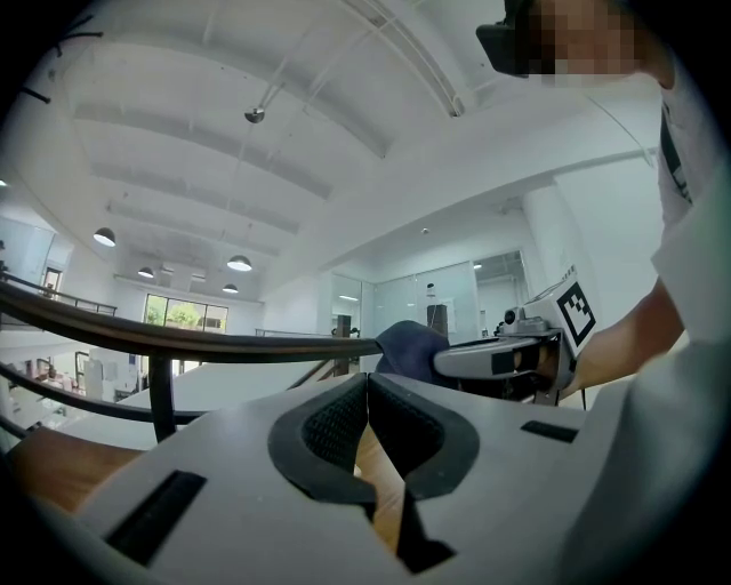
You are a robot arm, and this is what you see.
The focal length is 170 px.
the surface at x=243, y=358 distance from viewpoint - 0.44 meters
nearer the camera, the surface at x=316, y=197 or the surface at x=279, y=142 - The surface at x=279, y=142
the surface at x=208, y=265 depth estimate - 5.71 meters
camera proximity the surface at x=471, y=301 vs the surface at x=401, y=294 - The surface at x=471, y=301
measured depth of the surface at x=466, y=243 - 3.90 meters
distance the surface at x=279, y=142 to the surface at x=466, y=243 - 4.69 meters
